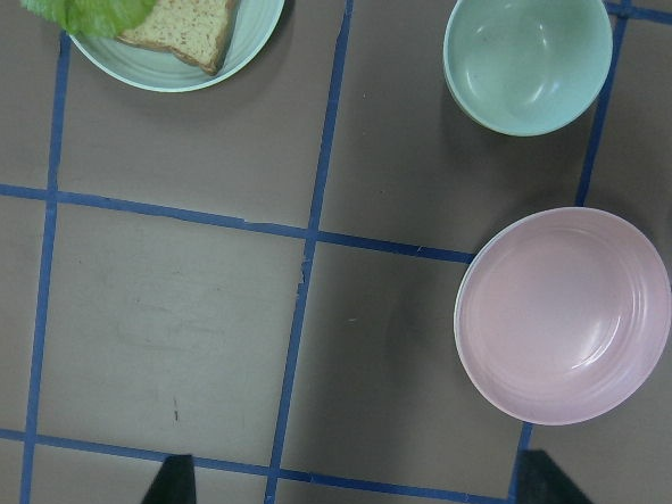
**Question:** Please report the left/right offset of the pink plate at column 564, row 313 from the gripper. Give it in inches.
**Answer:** Right: 9.0 in.

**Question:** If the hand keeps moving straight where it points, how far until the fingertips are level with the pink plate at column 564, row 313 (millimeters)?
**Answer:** Roughly 340 mm.

